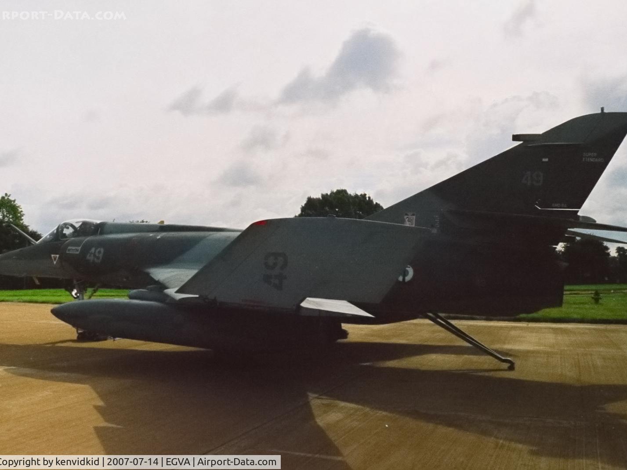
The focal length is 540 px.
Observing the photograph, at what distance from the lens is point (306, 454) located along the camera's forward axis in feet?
15.6

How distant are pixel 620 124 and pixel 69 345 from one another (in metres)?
10.9

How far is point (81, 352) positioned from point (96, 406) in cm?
458

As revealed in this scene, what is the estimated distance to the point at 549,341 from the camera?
1207cm

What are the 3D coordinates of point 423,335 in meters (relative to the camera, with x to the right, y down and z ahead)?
(2.71, 2.48, 13.40)

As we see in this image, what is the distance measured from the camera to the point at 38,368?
28.6 feet

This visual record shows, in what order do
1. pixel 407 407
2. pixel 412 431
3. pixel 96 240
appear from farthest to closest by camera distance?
pixel 96 240, pixel 407 407, pixel 412 431

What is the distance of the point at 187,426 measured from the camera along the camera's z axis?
18.3 ft

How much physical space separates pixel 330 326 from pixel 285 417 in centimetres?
368

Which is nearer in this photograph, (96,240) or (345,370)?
(345,370)

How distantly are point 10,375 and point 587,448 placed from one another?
303 inches

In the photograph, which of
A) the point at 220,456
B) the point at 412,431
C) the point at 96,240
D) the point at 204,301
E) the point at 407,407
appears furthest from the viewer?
the point at 96,240

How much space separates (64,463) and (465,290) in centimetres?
599

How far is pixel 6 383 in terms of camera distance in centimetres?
762

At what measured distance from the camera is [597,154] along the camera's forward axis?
27.6ft

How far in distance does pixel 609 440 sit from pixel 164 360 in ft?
22.9

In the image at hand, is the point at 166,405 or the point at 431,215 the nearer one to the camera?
the point at 166,405

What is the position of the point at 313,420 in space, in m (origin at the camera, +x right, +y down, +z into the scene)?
(0.01, 2.00, 5.86)

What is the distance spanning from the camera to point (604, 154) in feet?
27.6

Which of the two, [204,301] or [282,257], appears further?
[204,301]

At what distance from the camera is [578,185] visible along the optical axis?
845 cm

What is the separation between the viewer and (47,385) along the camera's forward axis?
7.47m

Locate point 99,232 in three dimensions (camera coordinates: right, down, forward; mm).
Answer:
(-4891, -54, 12509)
